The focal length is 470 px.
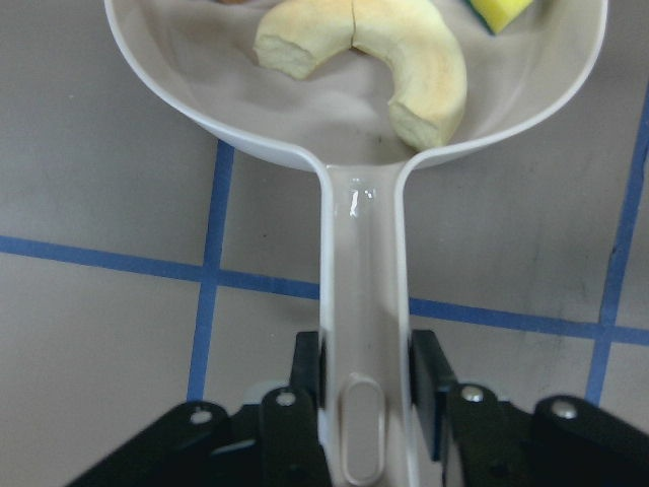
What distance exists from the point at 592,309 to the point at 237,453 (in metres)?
0.249

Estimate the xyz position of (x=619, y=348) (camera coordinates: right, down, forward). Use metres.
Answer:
(0.171, 0.063, 0.282)

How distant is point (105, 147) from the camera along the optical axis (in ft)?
0.889

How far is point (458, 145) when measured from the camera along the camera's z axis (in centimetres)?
15.9

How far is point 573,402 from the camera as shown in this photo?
105 millimetres

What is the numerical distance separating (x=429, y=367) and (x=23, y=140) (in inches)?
10.42

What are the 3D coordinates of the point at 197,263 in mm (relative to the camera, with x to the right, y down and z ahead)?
(-79, 12, 277)

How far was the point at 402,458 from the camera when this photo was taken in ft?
0.499

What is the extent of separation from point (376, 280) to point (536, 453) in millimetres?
77

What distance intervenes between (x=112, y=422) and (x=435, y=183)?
0.239 meters

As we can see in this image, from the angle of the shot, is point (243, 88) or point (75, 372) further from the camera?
point (75, 372)

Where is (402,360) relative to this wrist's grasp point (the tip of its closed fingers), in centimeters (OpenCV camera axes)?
(1.1, 0.0, -0.2)

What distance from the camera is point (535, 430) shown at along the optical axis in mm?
104

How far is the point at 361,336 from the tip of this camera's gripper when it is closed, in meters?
0.008

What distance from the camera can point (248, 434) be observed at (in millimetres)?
105

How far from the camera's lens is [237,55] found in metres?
0.232

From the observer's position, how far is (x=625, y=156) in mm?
272

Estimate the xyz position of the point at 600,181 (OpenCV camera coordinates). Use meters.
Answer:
(0.155, -0.036, 0.273)

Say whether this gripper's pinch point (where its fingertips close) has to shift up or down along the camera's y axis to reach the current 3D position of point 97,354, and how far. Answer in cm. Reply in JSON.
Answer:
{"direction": "down", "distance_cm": 2.8}

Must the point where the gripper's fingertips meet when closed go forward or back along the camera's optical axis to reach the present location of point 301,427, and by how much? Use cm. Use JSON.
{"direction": "back", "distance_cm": 6.3}

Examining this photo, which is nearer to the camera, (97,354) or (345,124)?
(345,124)

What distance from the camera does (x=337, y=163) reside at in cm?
22.2

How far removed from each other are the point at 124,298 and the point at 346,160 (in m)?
0.157

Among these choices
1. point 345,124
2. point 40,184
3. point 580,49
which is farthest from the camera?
point 40,184

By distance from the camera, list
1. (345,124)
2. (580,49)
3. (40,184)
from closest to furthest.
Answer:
(580,49)
(345,124)
(40,184)

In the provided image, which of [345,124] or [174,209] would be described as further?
[174,209]

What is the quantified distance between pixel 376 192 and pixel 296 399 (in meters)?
0.077
